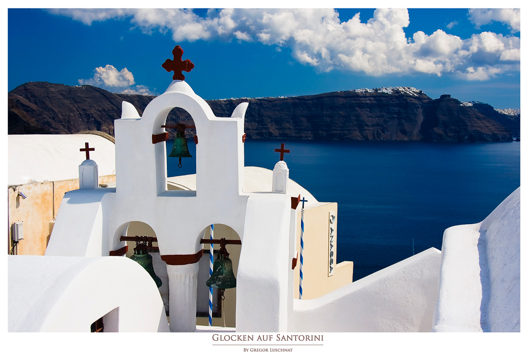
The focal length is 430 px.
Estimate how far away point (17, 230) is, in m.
7.965
